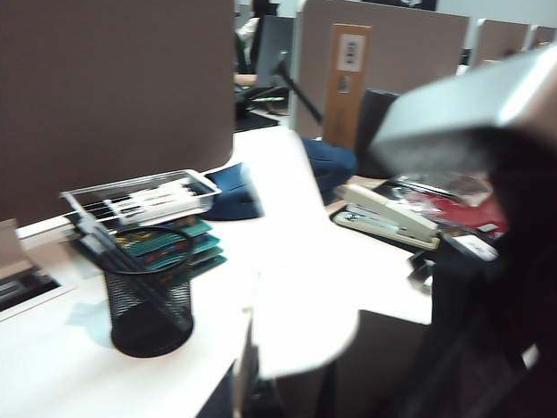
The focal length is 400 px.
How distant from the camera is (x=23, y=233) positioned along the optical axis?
584 millimetres

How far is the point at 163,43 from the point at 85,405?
1.650 feet

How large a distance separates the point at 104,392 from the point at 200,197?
10.50 inches

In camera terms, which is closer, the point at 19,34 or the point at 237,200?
the point at 19,34

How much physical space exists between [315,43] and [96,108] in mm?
512

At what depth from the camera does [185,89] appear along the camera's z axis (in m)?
0.684

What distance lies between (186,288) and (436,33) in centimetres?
107.2

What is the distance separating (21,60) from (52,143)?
0.353 feet

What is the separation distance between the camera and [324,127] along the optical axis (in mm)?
791

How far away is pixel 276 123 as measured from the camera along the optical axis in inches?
48.07

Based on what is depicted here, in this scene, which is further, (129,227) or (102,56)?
(102,56)

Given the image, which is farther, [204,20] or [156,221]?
[204,20]

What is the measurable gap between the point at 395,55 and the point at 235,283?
833 millimetres

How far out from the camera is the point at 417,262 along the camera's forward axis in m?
0.567

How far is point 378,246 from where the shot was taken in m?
0.608

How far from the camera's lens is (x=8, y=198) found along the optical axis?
0.531m

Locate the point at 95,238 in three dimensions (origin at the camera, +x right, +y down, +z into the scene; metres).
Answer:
(-0.167, 0.027, 0.376)

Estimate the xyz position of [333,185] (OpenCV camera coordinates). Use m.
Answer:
(0.098, -0.041, 0.715)

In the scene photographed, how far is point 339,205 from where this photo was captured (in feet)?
2.389

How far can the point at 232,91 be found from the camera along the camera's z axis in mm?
765

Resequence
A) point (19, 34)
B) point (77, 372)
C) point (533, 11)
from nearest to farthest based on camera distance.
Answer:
point (77, 372) → point (19, 34) → point (533, 11)

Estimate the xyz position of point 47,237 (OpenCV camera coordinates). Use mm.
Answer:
(-327, 41, 585)

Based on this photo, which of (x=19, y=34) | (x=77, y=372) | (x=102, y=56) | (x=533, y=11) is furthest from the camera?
(x=533, y=11)
